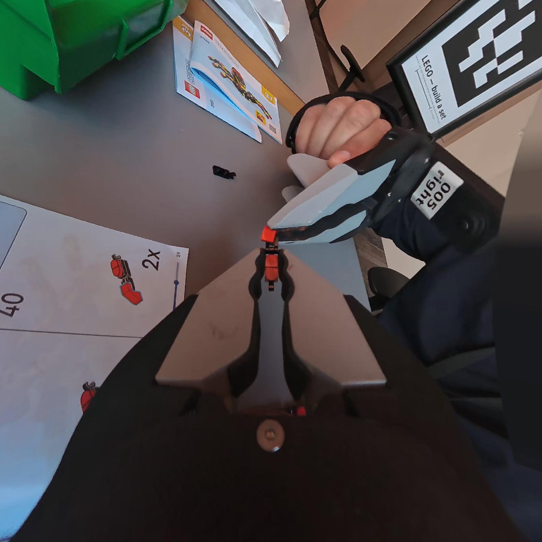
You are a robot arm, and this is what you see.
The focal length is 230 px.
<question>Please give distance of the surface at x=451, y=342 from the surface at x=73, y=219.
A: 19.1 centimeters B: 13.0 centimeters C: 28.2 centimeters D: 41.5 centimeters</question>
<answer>D</answer>
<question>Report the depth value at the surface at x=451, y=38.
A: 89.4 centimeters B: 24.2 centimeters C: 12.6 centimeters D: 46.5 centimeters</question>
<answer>D</answer>
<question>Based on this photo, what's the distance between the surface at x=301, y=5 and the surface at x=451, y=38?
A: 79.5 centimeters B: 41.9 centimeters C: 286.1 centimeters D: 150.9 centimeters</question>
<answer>B</answer>
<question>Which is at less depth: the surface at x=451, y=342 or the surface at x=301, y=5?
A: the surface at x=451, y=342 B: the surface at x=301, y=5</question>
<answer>A</answer>
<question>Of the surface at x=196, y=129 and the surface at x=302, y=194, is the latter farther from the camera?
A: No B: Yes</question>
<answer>A</answer>
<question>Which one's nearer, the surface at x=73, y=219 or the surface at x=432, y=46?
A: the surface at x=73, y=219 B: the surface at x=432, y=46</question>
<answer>A</answer>
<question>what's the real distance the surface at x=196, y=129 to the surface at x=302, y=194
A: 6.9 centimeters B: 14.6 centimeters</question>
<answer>B</answer>
